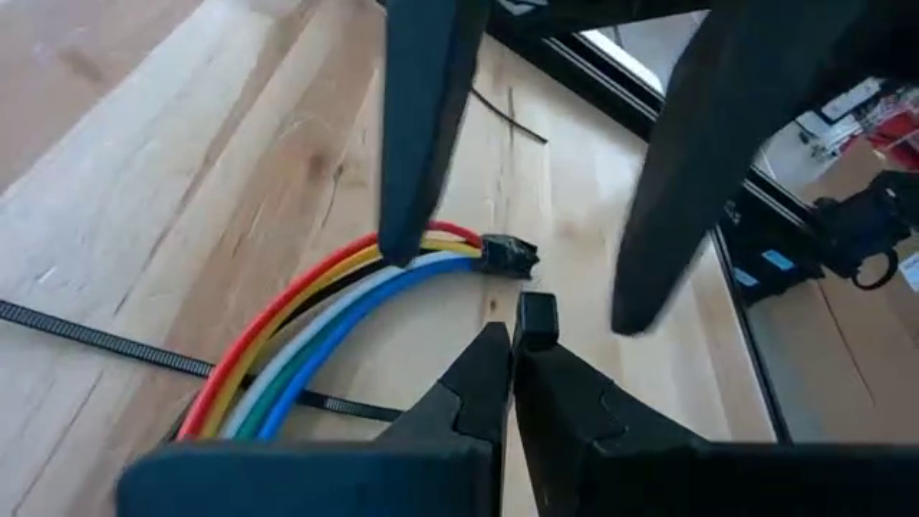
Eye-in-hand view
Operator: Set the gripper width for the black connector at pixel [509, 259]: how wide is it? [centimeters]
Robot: 2.1 centimeters
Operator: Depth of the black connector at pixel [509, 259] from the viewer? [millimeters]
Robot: 236 millimeters
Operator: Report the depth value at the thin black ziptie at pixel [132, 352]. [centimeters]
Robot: 13.6 centimeters
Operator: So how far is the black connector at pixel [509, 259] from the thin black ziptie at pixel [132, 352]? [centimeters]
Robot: 15.9 centimeters
